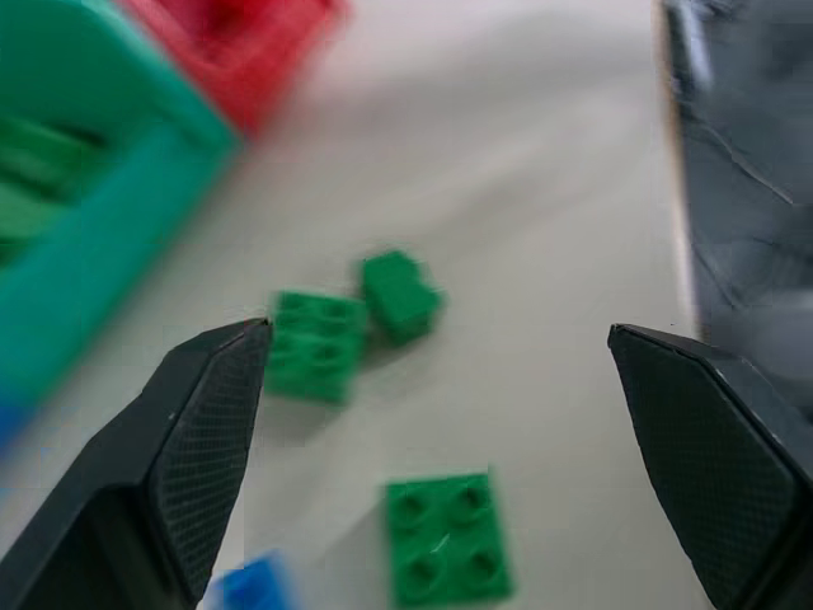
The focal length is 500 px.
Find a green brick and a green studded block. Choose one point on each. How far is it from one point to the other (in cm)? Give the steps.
Green brick: at (447, 549), depth ≈ 13.5 cm
Green studded block: at (402, 301), depth ≈ 17.8 cm
Difference across the image ≈ 6.9 cm
Depth difference = 17.8 − 13.5 = 4.3 cm
Distance = √(difference across the image² + depth difference²) = √(6.9² + 4.3²) = 8.1 cm
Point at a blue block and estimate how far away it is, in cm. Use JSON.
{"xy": [258, 585], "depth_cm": 13.3}
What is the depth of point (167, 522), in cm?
5.9
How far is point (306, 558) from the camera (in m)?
0.14
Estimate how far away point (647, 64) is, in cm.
26.9
